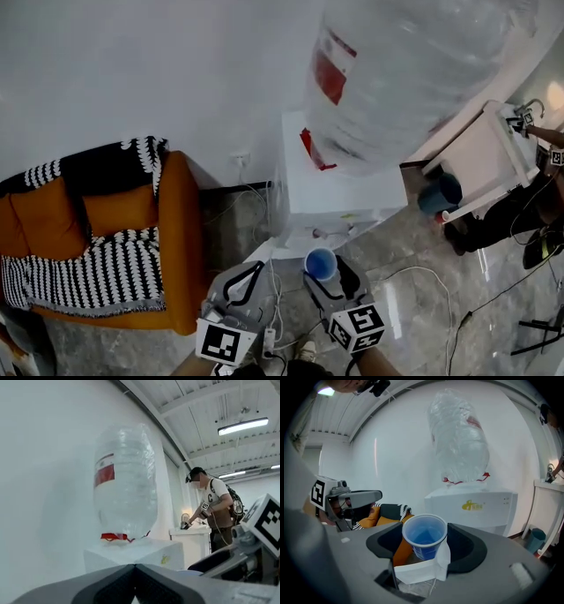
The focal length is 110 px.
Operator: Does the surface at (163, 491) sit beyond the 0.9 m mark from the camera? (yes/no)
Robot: Yes
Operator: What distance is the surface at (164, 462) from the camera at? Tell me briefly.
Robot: About 1.78 m from the camera.
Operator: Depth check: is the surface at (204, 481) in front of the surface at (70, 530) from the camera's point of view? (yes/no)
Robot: No
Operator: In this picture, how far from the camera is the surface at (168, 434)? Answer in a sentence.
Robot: Its depth is about 2.20 m.
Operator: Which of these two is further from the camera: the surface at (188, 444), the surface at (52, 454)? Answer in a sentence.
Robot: The surface at (188, 444) is deeper.
